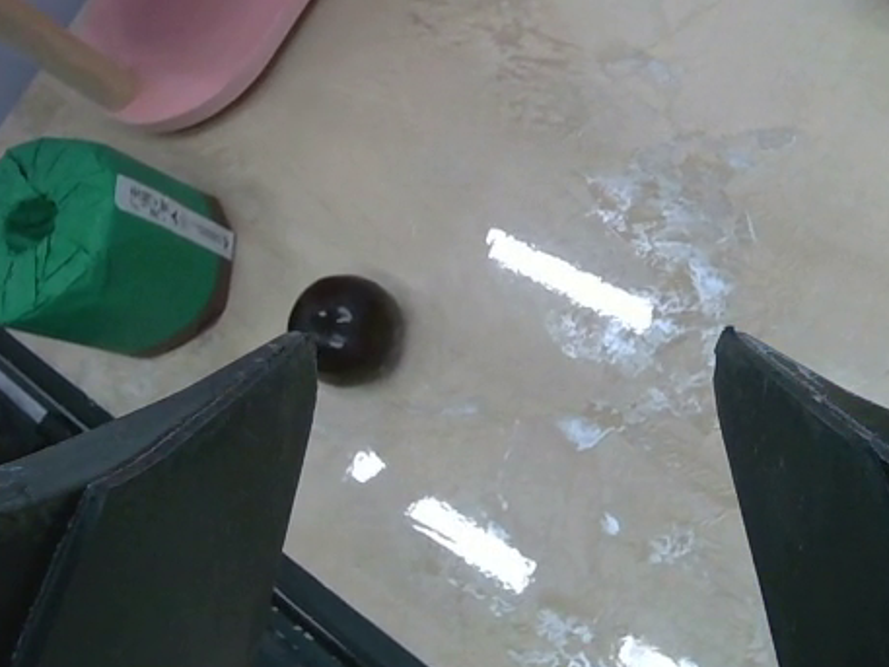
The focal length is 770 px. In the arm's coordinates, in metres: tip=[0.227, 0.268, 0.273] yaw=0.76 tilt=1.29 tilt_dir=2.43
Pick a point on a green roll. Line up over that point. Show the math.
Green roll: at (90, 249)
Where the gripper would land: (684, 484)
Offset right in the image ~ -0.283 m
Offset up in the image ~ 0.114 m
Image right, in the arm's axes = (cos(yaw), sin(yaw)) = (cos(0.76), sin(0.76)) = (0.725, 0.689)
Image up, in the arm's axes = (-sin(yaw), cos(yaw)) = (-0.689, 0.725)
Move = offset right * image right + offset up * image up = -0.283 * (0.725, 0.689) + 0.114 * (-0.689, 0.725) = (-0.284, -0.112) m
Target = tip + move = (0.227, 0.268) + (-0.284, -0.112) = (-0.057, 0.156) m
Length of the move = sqrt((-0.284)**2 + (-0.112)**2) = 0.305 m
Already lined up (within 0.02 m)? 0.305 >= 0.02, so no
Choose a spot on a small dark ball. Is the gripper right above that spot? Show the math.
Small dark ball: at (355, 321)
Where the gripper would land: (684, 484)
Offset right in the image ~ -0.158 m
Offset up in the image ~ 0.082 m
Image right, in the arm's axes = (cos(yaw), sin(yaw)) = (cos(0.76), sin(0.76)) = (0.725, 0.689)
Image up, in the arm's axes = (-sin(yaw), cos(yaw)) = (-0.689, 0.725)
Move = offset right * image right + offset up * image up = -0.158 * (0.725, 0.689) + 0.082 * (-0.689, 0.725) = (-0.171, -0.049) m
Target = tip + move = (0.227, 0.268) + (-0.171, -0.049) = (0.056, 0.219) m
Length of the move = sqrt((-0.171)**2 + (-0.049)**2) = 0.178 m
Lined up (within 0.02 m)? 0.178 >= 0.02, so no
